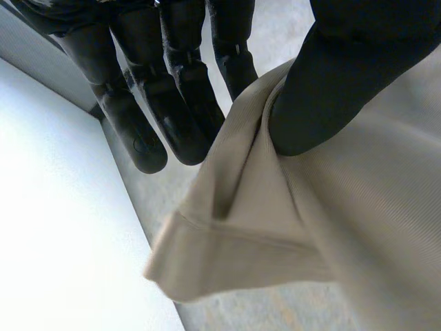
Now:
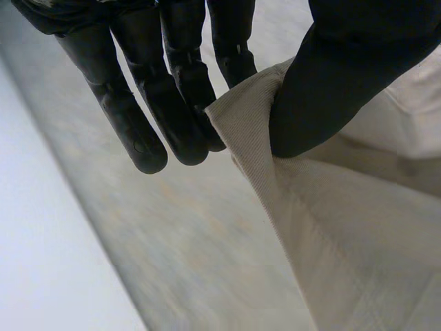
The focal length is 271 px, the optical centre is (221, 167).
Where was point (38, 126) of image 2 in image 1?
[142, 221]
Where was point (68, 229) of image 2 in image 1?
out of view
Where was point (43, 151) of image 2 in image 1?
[146, 251]
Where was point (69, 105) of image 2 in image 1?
[170, 197]
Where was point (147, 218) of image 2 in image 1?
out of view
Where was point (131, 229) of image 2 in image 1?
out of view
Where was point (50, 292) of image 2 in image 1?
out of view
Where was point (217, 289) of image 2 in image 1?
out of view
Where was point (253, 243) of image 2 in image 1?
out of view
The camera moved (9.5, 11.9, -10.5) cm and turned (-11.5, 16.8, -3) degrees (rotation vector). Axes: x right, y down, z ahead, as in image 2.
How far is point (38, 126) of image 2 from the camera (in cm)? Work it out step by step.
Same point in image 1: (142, 221)
Lens distortion: small
Without the rotation = (142, 221) rotated by (11.5, -16.8, 3) degrees = (45, 162)
Parallax in y = 162 - 126 = 36 px
Pixels from centre = 162 - 167 = -5 px
Depth = (focal length * move down - pixels from centre * move ahead) / parallax = (271 * 11.9 - (-5) * (-10.5)) / 36 = (3224.9 - 52.5) / 36 = 3172.4 / 36 = 88.1 cm
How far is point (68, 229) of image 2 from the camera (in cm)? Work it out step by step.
Same point in image 1: out of view, so can't triangulate
Depth by eye ~ 64.7 cm
